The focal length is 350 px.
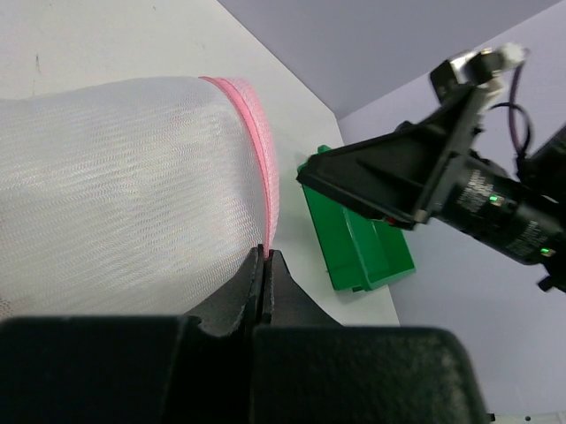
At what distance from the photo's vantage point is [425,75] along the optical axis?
877 millimetres

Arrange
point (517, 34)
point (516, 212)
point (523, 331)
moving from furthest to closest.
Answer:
point (517, 34) → point (523, 331) → point (516, 212)

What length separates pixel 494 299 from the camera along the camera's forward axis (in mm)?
727

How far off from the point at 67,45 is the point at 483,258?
810 mm

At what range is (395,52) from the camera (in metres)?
0.786

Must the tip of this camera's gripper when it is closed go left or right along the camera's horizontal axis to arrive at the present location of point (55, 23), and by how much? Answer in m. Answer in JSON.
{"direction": "left", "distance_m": 0.185}

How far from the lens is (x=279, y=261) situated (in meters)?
0.125

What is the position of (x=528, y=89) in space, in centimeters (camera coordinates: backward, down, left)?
(-75.2, -27.4, -54.2)

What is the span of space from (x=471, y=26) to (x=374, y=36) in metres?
0.227

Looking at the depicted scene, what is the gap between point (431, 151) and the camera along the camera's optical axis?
235mm

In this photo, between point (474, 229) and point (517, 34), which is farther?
point (517, 34)

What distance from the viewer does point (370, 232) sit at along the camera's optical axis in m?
0.822

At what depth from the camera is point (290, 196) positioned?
1.774 feet

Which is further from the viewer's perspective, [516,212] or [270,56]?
[270,56]

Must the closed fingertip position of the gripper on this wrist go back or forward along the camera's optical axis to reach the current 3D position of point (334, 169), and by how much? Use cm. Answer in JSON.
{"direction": "forward", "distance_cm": 8.7}

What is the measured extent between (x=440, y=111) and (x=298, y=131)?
46.4 centimetres

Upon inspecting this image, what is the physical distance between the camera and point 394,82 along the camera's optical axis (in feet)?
2.905

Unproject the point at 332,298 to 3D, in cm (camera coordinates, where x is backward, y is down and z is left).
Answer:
(-53.7, 13.0, -7.9)

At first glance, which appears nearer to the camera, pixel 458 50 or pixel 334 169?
pixel 334 169

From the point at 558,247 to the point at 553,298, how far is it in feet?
1.789

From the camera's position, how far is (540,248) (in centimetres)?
26.2

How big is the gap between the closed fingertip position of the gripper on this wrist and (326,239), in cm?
41.6

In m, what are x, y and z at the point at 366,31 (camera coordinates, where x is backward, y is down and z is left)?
(-0.711, -0.380, -0.176)

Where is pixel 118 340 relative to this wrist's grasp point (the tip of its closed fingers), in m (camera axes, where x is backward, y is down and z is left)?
(0.117, -0.006, 0.010)

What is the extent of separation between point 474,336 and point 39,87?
2.770ft

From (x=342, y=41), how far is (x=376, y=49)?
90mm

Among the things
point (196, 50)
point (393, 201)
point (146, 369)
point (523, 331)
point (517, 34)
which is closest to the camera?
point (146, 369)
